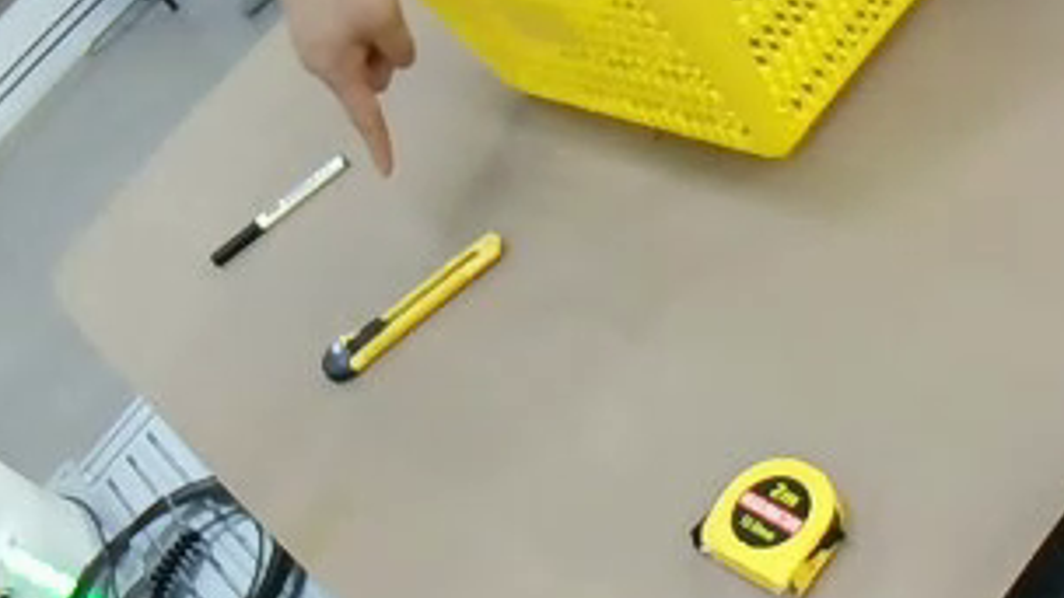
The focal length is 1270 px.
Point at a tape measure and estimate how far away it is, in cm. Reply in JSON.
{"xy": [775, 526], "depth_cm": 56.6}
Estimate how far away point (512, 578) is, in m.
0.65
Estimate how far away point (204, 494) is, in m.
1.03
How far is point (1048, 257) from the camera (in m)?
0.62
